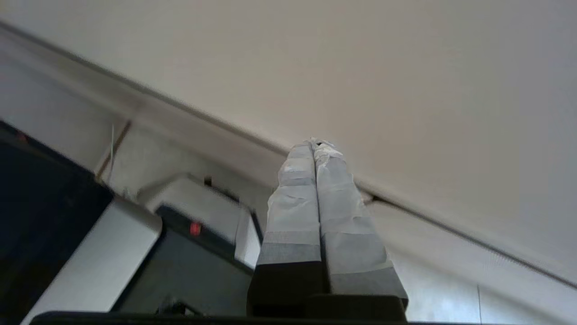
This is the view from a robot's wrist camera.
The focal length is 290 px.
<question>How long would a straight line from the surface at [151, 237] to the surface at [157, 268] be?</question>
<answer>27 millimeters.</answer>
<question>Looking at this photo, what's the depth of the surface at [154, 259]?</question>
<answer>246 millimeters.</answer>
<question>Camera-to-surface at [157, 268] range?</question>
<answer>246 millimeters.</answer>
<question>So how far away from us is the surface at [151, 237] in this picture?</question>
<answer>250 millimeters.</answer>
